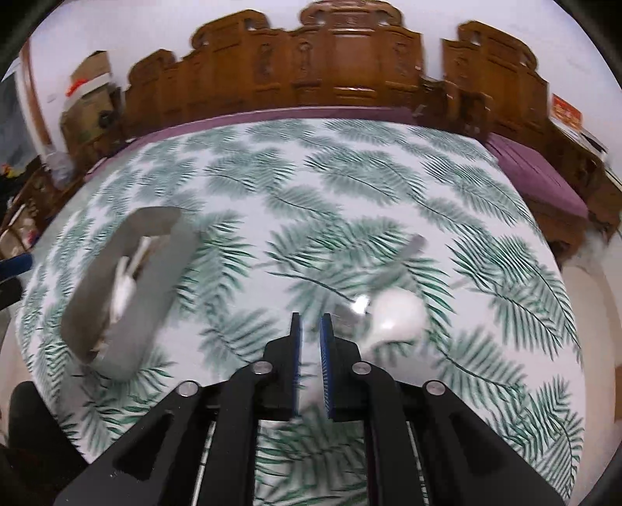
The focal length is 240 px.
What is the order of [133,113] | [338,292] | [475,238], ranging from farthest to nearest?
[133,113], [475,238], [338,292]

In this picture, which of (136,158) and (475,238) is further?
(136,158)

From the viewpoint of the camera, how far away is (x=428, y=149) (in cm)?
41.5

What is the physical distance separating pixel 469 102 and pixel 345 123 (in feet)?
1.618

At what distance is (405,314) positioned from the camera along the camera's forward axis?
182mm

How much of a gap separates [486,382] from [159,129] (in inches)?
78.14

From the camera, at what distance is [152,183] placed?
430 millimetres

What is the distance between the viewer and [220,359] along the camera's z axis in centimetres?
18.9

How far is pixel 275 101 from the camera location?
41.86 inches

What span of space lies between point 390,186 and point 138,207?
46.2 cm

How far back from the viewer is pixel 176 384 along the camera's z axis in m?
0.173

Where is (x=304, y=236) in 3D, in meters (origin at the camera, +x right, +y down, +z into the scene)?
(-0.005, -0.031, 0.276)

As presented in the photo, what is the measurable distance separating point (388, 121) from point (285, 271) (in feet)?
2.983

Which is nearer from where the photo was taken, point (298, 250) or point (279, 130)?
point (298, 250)

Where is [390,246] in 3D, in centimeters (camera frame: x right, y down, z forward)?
(9.0, -1.8, 25.5)

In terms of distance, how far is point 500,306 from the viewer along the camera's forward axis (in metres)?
0.191

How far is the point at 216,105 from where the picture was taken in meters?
1.128
